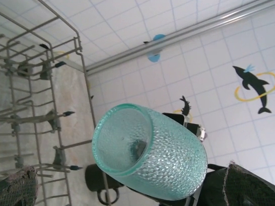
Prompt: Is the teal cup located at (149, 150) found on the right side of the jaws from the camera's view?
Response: yes

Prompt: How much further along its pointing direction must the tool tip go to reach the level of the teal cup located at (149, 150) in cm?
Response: 3.4 centimetres

